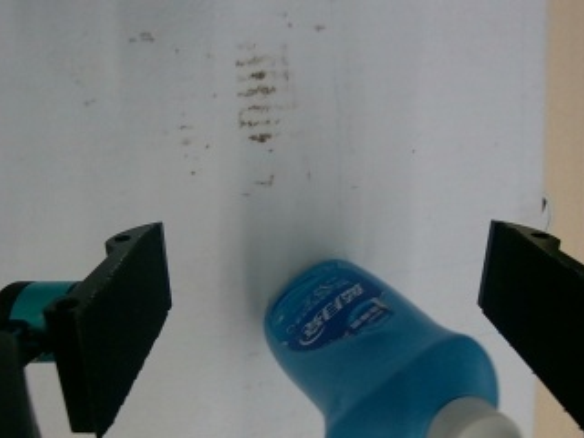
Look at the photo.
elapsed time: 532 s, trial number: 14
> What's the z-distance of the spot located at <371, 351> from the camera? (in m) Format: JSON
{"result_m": 0.192}
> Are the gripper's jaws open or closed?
The jaws are open, with a wide gap between them.
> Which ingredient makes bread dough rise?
Yeast
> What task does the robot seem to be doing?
Reaching to pick something up
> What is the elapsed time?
532 s
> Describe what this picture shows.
Two black gripper jaws are spread apart over a scuffed, pale surface, with a blue plastic bottle with a whitish cap between them and a teal and black object at the left edge.
